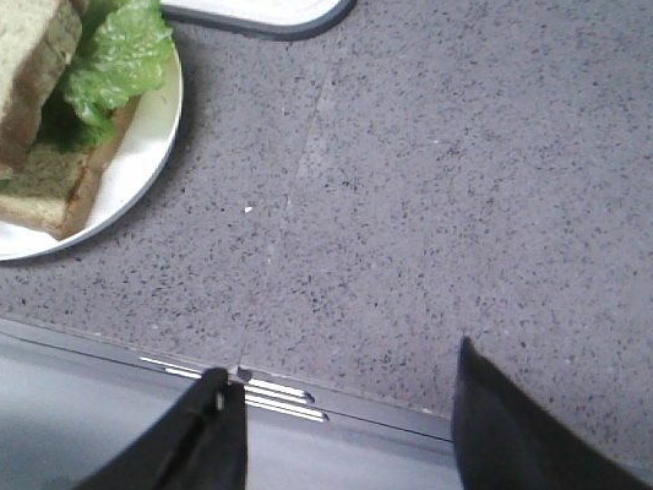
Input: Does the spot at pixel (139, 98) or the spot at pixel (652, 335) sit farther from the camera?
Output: The spot at pixel (139, 98)
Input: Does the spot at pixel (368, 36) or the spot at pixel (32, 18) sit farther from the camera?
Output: The spot at pixel (368, 36)
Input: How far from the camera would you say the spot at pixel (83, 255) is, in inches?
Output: 13.0 in
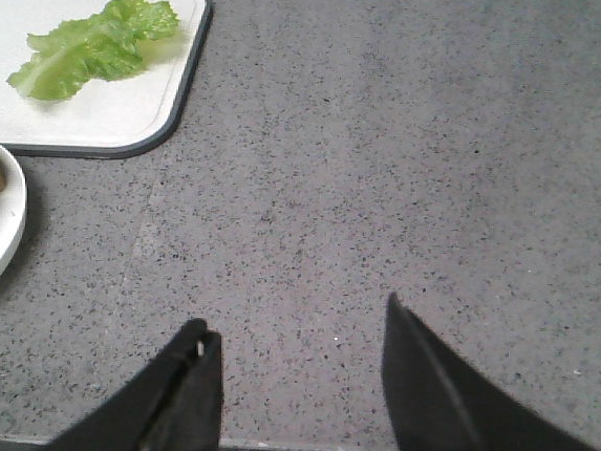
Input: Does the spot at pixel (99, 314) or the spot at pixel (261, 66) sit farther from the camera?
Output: The spot at pixel (261, 66)
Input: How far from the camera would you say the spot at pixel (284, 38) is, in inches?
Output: 19.0 in
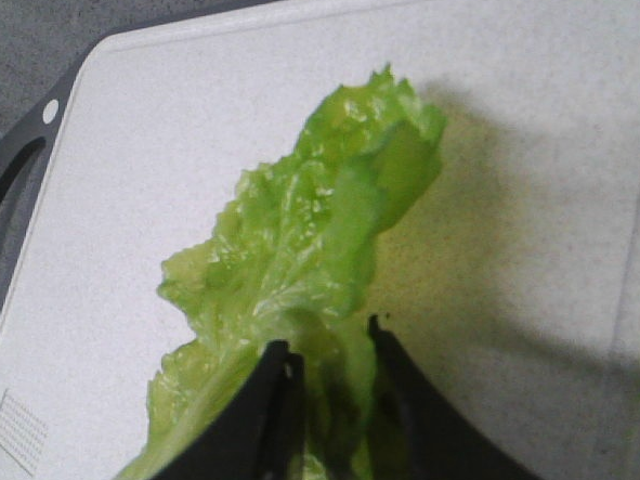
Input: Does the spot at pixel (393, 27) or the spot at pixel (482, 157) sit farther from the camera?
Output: The spot at pixel (393, 27)
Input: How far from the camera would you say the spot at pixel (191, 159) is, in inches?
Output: 8.9 in
